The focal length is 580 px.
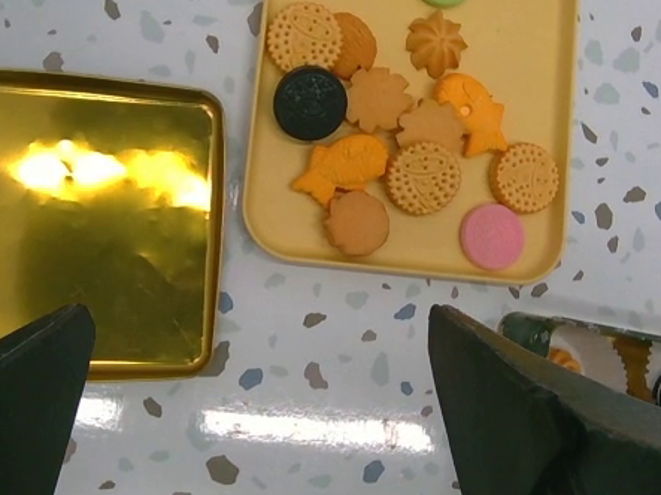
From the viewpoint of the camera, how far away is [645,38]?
1.450 ft

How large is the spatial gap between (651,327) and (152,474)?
35.6 cm

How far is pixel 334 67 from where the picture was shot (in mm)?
365

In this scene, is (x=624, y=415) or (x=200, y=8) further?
(x=200, y=8)

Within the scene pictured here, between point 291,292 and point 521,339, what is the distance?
0.481ft

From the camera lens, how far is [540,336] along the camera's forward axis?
35.8 cm

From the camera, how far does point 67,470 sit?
33.5 centimetres

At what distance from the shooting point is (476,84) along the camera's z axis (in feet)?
1.26

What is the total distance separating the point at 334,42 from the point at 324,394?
0.22 metres

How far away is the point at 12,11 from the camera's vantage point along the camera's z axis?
0.33 meters

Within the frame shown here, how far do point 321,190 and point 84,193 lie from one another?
14.4 cm

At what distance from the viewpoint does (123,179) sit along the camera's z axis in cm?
34.4

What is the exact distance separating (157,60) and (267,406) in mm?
227

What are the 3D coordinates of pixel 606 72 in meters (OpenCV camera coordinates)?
(0.202, -0.129, 0.432)

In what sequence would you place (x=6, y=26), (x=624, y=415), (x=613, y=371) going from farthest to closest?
1. (x=613, y=371)
2. (x=6, y=26)
3. (x=624, y=415)

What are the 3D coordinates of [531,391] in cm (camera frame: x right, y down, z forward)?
(3.1, 2.2, 9.2)

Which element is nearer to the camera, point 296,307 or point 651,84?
point 296,307

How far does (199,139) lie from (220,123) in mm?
17

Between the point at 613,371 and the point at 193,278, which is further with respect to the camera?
the point at 613,371

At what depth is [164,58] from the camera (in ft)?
1.16

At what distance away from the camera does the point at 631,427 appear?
0.250 ft

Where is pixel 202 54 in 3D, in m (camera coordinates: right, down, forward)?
(-0.082, -0.123, 0.359)

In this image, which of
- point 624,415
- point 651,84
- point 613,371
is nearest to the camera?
point 624,415
